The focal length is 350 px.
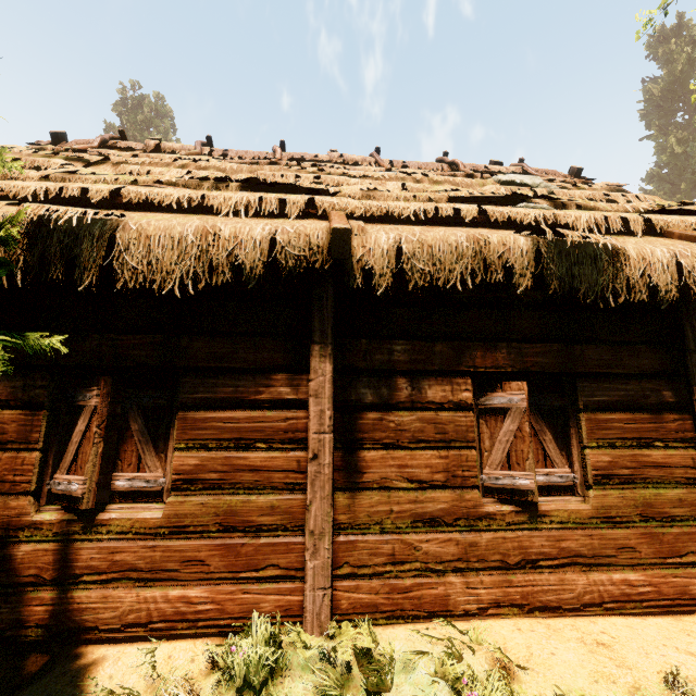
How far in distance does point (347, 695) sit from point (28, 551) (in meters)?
2.80

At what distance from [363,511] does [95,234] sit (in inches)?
137

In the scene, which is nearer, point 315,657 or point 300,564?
point 315,657

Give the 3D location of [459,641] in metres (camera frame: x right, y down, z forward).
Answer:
(0.90, 2.36, 2.80)

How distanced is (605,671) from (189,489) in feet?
11.3

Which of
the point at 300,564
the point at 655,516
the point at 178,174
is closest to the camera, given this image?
the point at 300,564

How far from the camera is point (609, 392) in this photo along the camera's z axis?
143 inches

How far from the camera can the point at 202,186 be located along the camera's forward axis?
4.67 meters

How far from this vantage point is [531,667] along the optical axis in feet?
8.31

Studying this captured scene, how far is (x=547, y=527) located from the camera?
3.31 meters

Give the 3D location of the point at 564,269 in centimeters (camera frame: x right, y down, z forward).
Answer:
(216, -79, 346)

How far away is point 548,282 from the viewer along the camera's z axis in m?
3.45

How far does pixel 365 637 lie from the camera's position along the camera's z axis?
2822 mm

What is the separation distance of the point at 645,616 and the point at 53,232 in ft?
21.1

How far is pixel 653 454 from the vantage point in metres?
3.54

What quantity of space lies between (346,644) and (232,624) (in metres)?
0.97

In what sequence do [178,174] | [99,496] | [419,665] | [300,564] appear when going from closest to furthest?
[419,665] < [300,564] < [178,174] < [99,496]

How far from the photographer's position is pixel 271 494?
10.4 ft

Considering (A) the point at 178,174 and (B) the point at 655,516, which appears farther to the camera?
(A) the point at 178,174

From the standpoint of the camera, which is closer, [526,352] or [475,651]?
[475,651]

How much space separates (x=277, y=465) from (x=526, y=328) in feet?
9.51

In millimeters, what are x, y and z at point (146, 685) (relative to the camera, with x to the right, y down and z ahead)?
(-1470, 2460, 2535)

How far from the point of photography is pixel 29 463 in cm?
304
